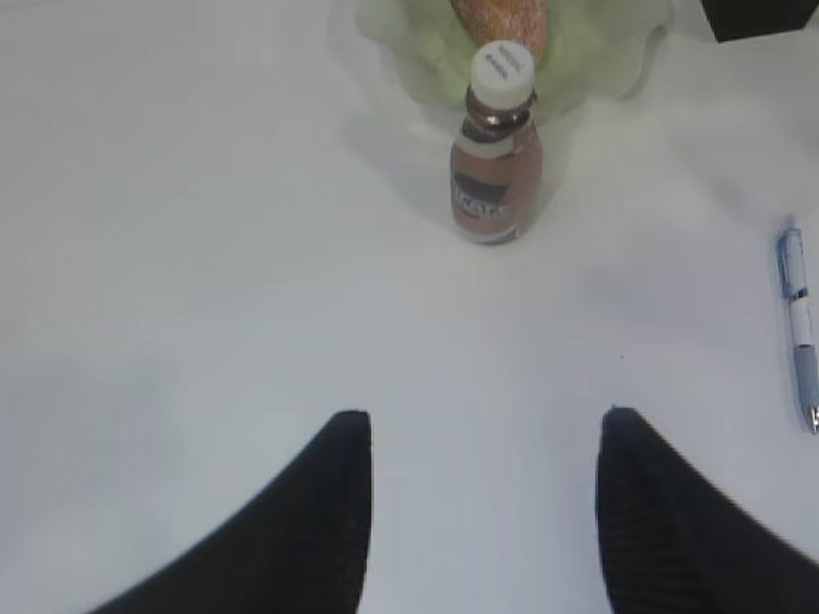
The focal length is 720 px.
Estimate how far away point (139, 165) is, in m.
0.52
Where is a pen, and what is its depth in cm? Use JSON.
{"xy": [790, 242], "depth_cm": 49.1}
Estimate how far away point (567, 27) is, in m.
0.57
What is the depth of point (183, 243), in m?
0.50
